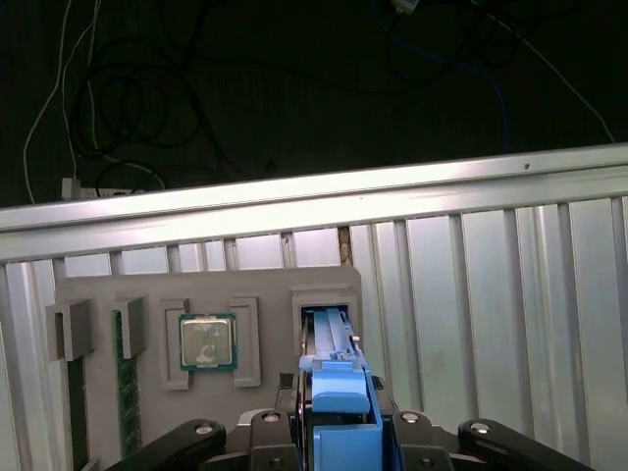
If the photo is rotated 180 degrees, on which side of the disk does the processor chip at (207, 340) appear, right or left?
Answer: right
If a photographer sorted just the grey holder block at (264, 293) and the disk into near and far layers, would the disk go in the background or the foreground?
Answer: the foreground
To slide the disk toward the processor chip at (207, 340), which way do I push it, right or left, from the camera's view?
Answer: left
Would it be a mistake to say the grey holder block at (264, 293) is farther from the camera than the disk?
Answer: no
